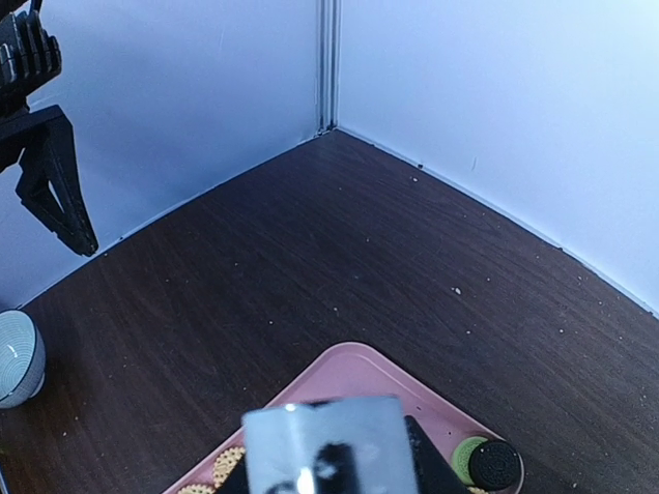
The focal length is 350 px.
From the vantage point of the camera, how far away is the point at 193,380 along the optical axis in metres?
0.302

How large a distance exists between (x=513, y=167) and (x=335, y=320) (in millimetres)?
344

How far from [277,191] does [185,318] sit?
0.765 ft

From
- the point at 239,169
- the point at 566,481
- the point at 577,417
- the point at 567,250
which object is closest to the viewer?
the point at 566,481

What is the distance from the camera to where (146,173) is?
456mm

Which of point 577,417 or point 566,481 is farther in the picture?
point 577,417

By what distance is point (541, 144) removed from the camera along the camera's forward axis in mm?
410

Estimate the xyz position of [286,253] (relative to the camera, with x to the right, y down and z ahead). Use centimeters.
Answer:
(-5.1, 0.7, 42.0)

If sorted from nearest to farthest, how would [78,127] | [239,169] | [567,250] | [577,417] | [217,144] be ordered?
[577,417] < [78,127] < [567,250] < [217,144] < [239,169]

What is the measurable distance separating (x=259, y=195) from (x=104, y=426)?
14.26 inches

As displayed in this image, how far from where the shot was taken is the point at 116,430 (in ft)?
0.845

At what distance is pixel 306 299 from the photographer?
37.4cm

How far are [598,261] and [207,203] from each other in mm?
586

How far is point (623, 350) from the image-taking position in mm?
314

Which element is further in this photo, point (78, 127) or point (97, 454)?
point (78, 127)

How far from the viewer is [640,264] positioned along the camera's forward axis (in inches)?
14.28

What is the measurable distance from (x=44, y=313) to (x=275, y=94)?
1.604ft

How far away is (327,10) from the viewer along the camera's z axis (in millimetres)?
513

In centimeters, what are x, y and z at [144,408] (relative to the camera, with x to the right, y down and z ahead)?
(-17.5, 15.3, 27.7)

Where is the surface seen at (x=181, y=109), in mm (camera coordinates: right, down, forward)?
(-213, -197, 450)

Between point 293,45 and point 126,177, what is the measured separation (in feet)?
1.134

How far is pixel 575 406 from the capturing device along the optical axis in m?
0.276

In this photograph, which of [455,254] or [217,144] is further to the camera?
[217,144]
